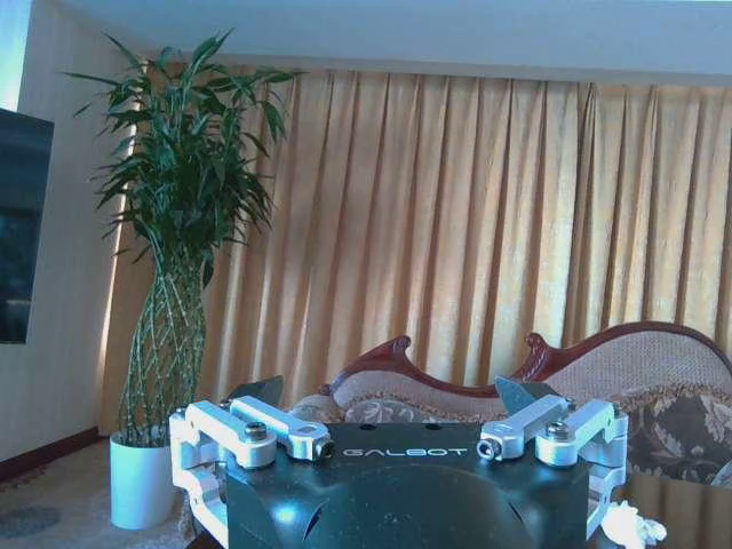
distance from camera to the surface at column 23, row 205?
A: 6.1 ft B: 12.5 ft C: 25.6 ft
A
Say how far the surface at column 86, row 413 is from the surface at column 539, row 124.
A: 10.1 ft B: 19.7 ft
A
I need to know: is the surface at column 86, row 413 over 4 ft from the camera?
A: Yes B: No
A
